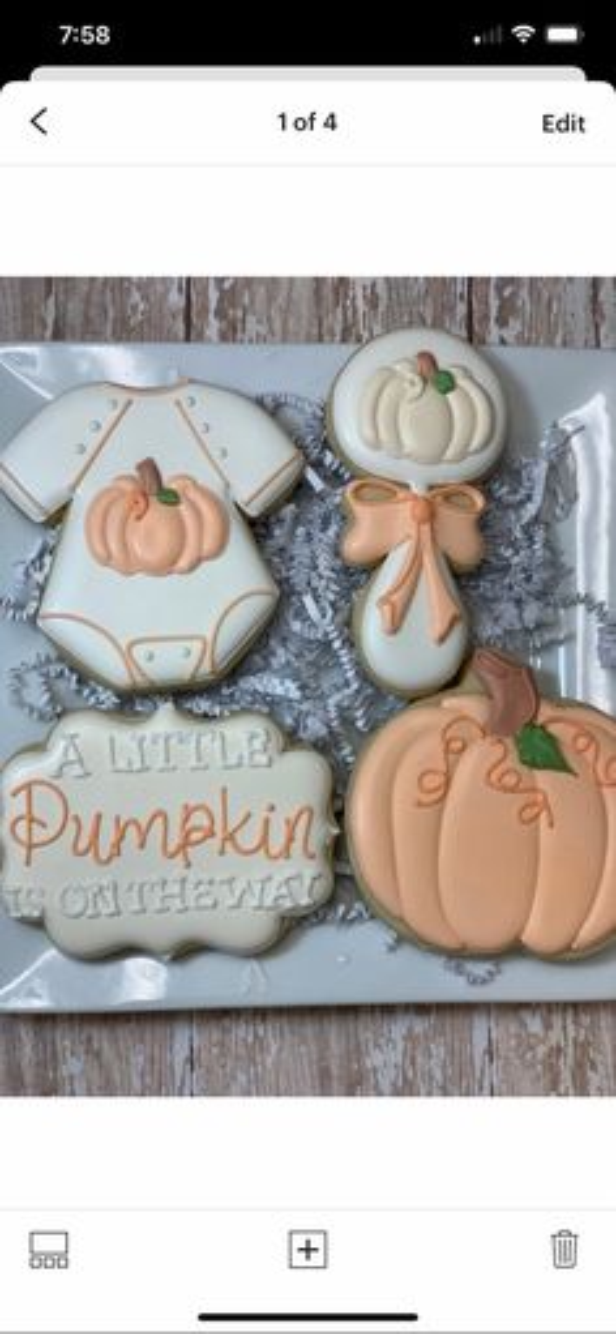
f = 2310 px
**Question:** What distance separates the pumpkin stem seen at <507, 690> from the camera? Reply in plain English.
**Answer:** Measured from the camera, the pumpkin stem seen at <507, 690> is 699 mm away.

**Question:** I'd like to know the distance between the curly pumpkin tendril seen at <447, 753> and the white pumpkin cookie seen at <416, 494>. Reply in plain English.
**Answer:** Between the curly pumpkin tendril seen at <447, 753> and the white pumpkin cookie seen at <416, 494>, the distance is 79 mm.

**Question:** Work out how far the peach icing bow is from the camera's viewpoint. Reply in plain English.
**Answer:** From the viewpoint of this photo, the peach icing bow is 699 mm away.

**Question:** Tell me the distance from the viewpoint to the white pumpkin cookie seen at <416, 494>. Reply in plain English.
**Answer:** Relative to the camera, the white pumpkin cookie seen at <416, 494> sits at a depth of 703 mm.

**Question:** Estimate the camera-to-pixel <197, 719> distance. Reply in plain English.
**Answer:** In this image, the depth of pixel <197, 719> is roughly 698 mm.

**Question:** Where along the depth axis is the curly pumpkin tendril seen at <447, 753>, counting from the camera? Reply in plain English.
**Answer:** Measured from the camera, the curly pumpkin tendril seen at <447, 753> is 694 mm away.

